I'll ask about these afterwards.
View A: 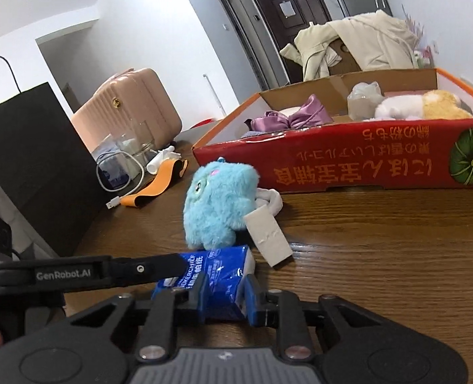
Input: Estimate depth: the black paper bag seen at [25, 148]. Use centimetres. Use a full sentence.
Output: Relative to the camera, the black paper bag seen at [25, 148] sits at a depth of 32.6cm.
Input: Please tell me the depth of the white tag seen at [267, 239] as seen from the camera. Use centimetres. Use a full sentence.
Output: Relative to the camera, the white tag seen at [267, 239] sits at a depth of 18.0cm.
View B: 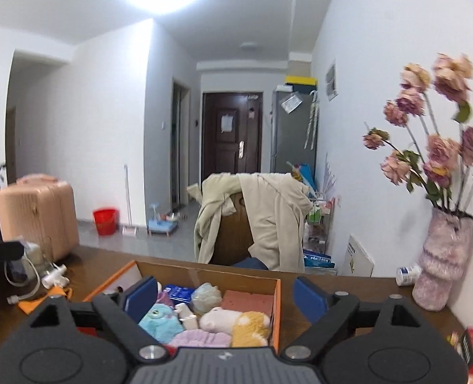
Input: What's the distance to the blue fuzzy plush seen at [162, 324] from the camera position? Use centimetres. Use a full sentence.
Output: In camera coordinates, the blue fuzzy plush seen at [162, 324] has a depth of 34.5cm.
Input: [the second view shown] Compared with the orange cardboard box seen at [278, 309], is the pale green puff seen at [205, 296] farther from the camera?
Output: Yep
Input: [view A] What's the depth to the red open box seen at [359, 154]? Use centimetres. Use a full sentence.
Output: From where the picture was taken, the red open box seen at [359, 154] is about 19.1cm away.
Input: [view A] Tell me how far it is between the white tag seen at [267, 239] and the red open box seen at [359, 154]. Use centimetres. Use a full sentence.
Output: The distance of the white tag seen at [267, 239] from the red open box seen at [359, 154] is about 10.7cm.
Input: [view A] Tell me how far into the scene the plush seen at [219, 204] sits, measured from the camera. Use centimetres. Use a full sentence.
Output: The plush seen at [219, 204] is at a depth of 21.0cm.
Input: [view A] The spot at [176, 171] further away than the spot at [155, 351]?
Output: Yep
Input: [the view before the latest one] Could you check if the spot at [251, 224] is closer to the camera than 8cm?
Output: Nope
